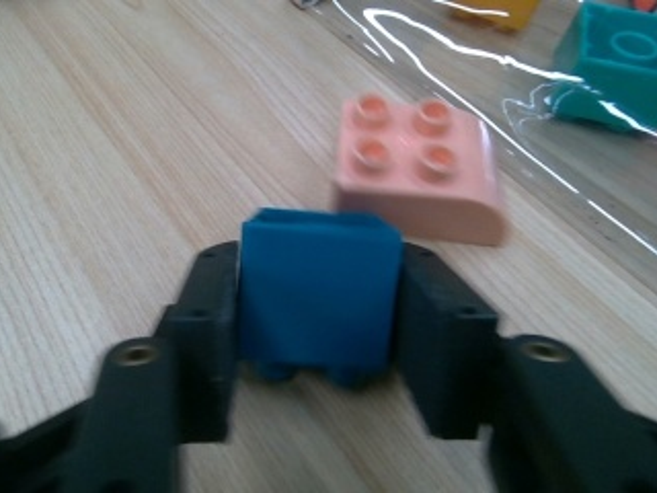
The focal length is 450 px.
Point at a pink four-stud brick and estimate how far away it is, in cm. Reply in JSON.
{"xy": [417, 173], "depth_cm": 10.8}
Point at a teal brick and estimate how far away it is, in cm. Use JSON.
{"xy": [631, 60], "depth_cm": 12.8}
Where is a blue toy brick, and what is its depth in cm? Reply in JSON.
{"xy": [319, 294], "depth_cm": 8.2}
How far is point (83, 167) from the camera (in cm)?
13.7
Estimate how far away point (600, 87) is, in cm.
13.1
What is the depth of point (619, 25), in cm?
13.6
